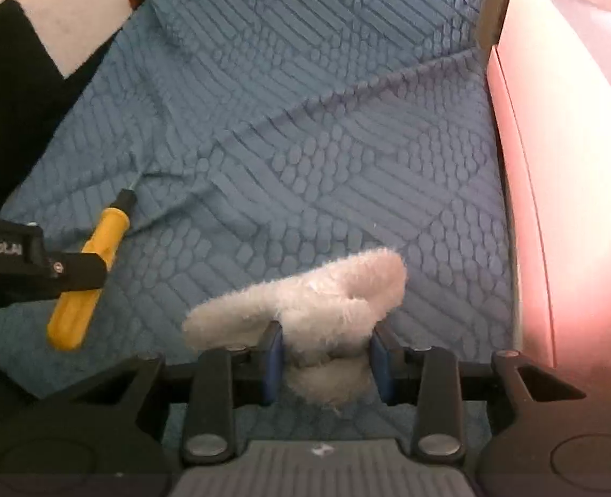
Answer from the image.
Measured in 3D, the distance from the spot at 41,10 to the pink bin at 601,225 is 433mm.
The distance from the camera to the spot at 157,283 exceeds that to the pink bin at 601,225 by 115mm.
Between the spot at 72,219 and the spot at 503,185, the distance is 331mm.
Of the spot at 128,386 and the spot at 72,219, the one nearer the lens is the spot at 128,386.
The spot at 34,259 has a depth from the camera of 123mm.
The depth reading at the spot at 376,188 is 273mm.
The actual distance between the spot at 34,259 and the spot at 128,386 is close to 80mm.
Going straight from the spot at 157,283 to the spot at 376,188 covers 162mm.
